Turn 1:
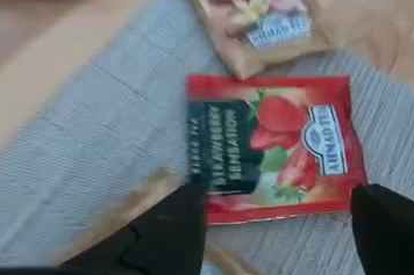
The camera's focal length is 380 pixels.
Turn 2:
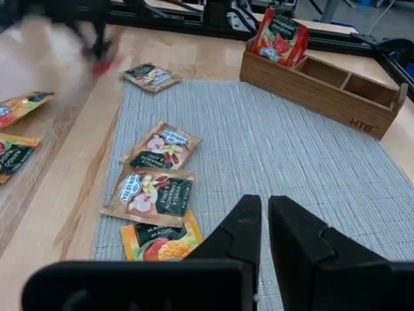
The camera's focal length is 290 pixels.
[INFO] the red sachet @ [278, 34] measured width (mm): 80
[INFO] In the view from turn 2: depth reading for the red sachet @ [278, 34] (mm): 441
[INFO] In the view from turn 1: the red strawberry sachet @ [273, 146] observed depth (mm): 157
